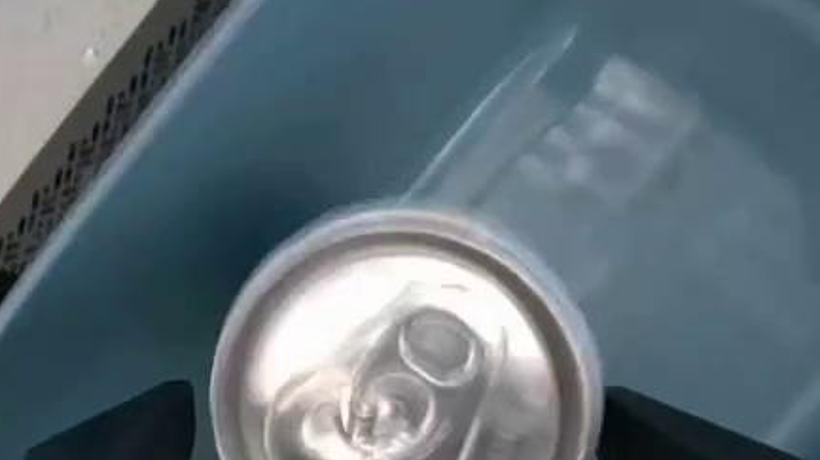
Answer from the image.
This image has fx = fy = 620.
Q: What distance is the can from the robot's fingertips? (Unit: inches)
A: 0.5 inches
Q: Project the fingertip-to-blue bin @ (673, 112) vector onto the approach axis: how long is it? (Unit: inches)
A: 4.5 inches
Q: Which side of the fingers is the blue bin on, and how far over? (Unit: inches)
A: 3.9 inches right
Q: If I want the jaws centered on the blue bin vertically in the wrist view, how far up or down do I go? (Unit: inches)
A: 1.9 inches up
